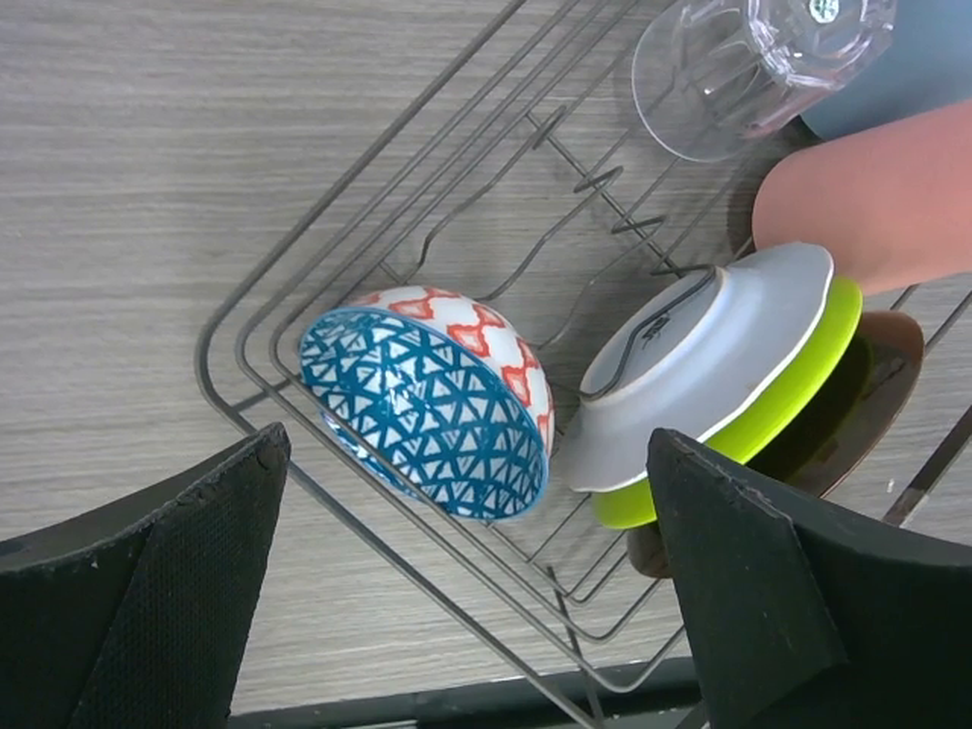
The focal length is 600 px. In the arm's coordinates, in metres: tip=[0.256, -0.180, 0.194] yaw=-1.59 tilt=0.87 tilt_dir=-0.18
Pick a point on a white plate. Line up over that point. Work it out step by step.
White plate: at (700, 365)
Going straight down, the gripper lands at: (422, 397)
Error right in the picture ≈ 0.095 m
Error up in the picture ≈ 0.018 m
Picture right, in the arm's axes = (cos(yaw), sin(yaw)) = (cos(-1.59), sin(-1.59)) = (-0.019, -1.000)
Picture up, in the arm's axes = (-sin(yaw), cos(yaw)) = (1.000, -0.019)
Move = error right * picture right + error up * picture up = 0.095 * (-0.019, -1.000) + 0.018 * (1.000, -0.019) = (0.016, -0.095) m
Target = tip + move = (0.256, -0.180) + (0.016, -0.095) = (0.272, -0.275) m
Length of the move = sqrt(0.016^2 + (-0.095)^2) = 0.096 m
Lined up to begin with (within 0.02 m)? 0.096 >= 0.02, so no
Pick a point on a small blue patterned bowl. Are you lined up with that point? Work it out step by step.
Small blue patterned bowl: at (441, 416)
Going straight down, the gripper lands at: (422, 397)
Error right in the picture ≈ 0.009 m
Error up in the picture ≈ -0.010 m
Picture right, in the arm's axes = (cos(yaw), sin(yaw)) = (cos(-1.59), sin(-1.59)) = (-0.019, -1.000)
Picture up, in the arm's axes = (-sin(yaw), cos(yaw)) = (1.000, -0.019)
Move = error right * picture right + error up * picture up = 0.009 * (-0.019, -1.000) + (-0.010) * (1.000, -0.019) = (-0.010, -0.009) m
Target = tip + move = (0.256, -0.180) + (-0.010, -0.009) = (0.246, -0.189) m
Length of the move = sqrt((-0.010)^2 + (-0.009)^2) = 0.013 m
Lined up (within 0.02 m)? 0.013 < 0.02, so yes
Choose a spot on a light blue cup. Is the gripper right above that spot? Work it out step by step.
Light blue cup: at (922, 75)
Going straight down, the gripper lands at: (422, 397)
Error right in the picture ≈ 0.220 m
Error up in the picture ≈ 0.148 m
Picture right, in the arm's axes = (cos(yaw), sin(yaw)) = (cos(-1.59), sin(-1.59)) = (-0.019, -1.000)
Picture up, in the arm's axes = (-sin(yaw), cos(yaw)) = (1.000, -0.019)
Move = error right * picture right + error up * picture up = 0.220 * (-0.019, -1.000) + 0.148 * (1.000, -0.019) = (0.144, -0.223) m
Target = tip + move = (0.256, -0.180) + (0.144, -0.223) = (0.400, -0.403) m
Length of the move = sqrt(0.144^2 + (-0.223)^2) = 0.265 m
Lined up (within 0.02 m)? 0.265 >= 0.02, so no
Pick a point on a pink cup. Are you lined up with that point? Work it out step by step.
Pink cup: at (878, 196)
Going straight down, the gripper lands at: (422, 397)
Error right in the picture ≈ 0.187 m
Error up in the picture ≈ 0.089 m
Picture right, in the arm's axes = (cos(yaw), sin(yaw)) = (cos(-1.59), sin(-1.59)) = (-0.019, -1.000)
Picture up, in the arm's axes = (-sin(yaw), cos(yaw)) = (1.000, -0.019)
Move = error right * picture right + error up * picture up = 0.187 * (-0.019, -1.000) + 0.089 * (1.000, -0.019) = (0.085, -0.189) m
Target = tip + move = (0.256, -0.180) + (0.085, -0.189) = (0.341, -0.369) m
Length of the move = sqrt(0.085^2 + (-0.189)^2) = 0.207 m
Lined up (within 0.02 m)? 0.207 >= 0.02, so no
